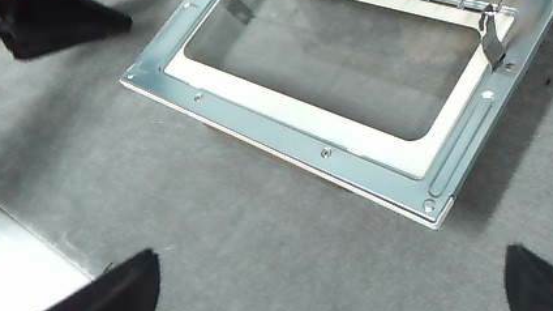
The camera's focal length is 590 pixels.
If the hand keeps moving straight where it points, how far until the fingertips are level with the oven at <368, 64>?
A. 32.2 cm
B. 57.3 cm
A
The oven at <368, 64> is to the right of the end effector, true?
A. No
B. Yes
B
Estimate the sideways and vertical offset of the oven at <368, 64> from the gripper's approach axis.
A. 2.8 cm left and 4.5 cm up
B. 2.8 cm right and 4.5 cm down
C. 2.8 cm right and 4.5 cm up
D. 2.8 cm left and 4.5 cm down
B
